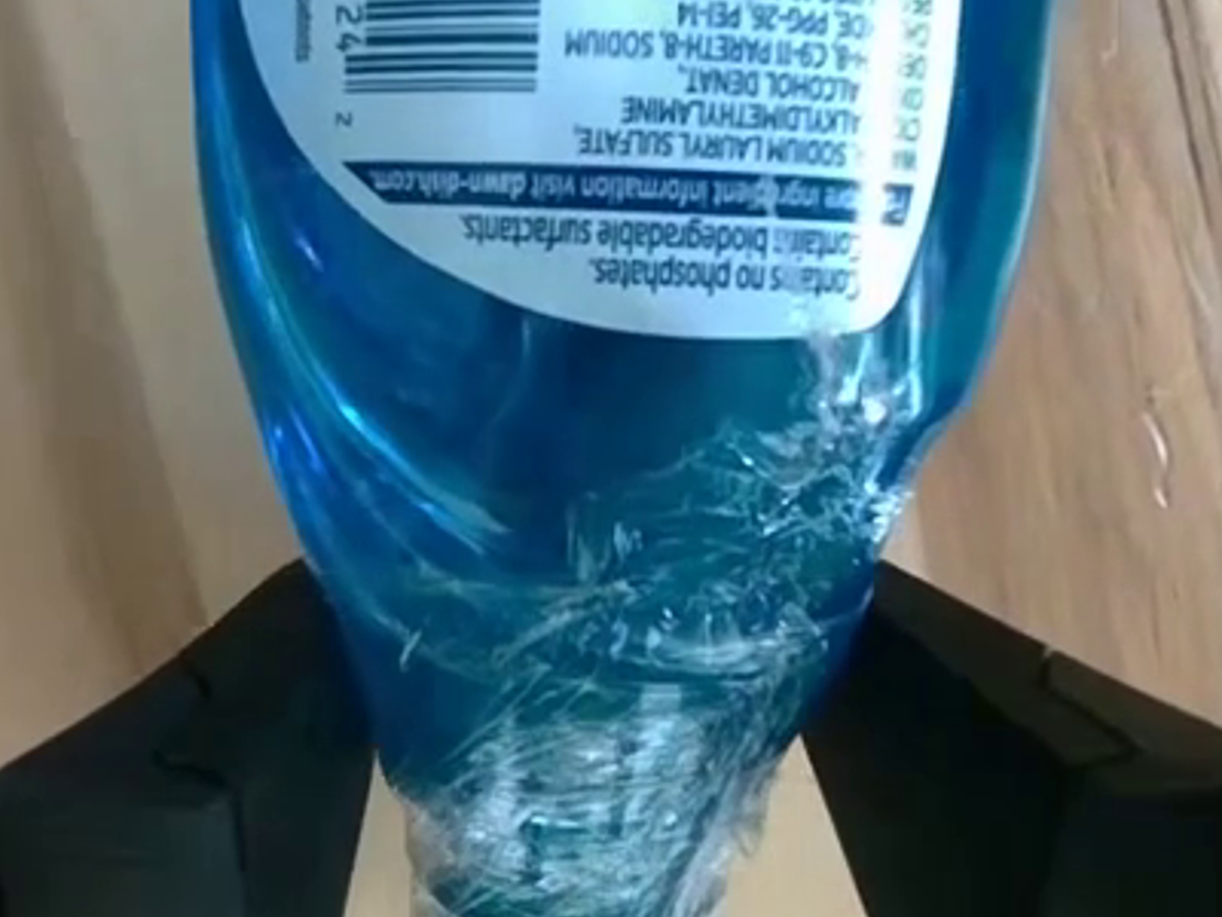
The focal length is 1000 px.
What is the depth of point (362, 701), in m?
0.084
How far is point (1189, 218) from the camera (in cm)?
11.1
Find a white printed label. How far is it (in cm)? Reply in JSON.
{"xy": [609, 41], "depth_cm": 6.6}
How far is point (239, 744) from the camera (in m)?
0.062
